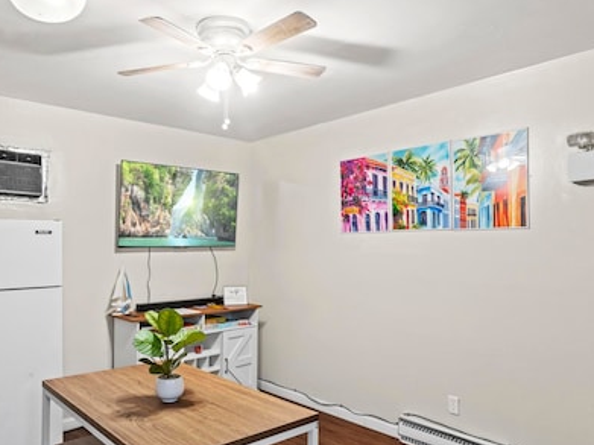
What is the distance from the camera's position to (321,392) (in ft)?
13.3

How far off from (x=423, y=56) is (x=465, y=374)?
1990 mm

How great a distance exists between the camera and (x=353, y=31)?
242 centimetres

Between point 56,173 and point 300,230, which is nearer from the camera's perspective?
point 56,173

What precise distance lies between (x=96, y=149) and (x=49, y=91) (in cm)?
64

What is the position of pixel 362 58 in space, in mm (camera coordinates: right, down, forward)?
(348, -909, 2756)

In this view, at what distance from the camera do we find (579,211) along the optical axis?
2828mm

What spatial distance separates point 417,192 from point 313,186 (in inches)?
38.9

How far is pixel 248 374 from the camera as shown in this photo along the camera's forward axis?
415 cm

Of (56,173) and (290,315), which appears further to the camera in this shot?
(290,315)

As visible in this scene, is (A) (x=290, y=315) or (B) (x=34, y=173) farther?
(A) (x=290, y=315)

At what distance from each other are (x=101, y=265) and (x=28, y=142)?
1.07 meters

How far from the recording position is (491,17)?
235 centimetres

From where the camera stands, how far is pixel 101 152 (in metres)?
3.66

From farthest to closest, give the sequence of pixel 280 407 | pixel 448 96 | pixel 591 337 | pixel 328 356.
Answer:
pixel 328 356, pixel 448 96, pixel 591 337, pixel 280 407

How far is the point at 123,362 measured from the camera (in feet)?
11.5

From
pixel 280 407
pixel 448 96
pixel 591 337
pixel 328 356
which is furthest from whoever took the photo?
pixel 328 356

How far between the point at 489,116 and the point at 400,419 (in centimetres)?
213

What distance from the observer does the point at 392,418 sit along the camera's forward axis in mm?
3550

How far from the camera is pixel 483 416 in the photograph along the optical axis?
3.12m

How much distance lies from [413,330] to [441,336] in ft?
0.65

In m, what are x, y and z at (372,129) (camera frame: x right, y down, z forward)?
(0.57, -0.71, 3.80)

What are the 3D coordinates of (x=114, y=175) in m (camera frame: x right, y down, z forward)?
(-1.49, -0.38, 3.72)
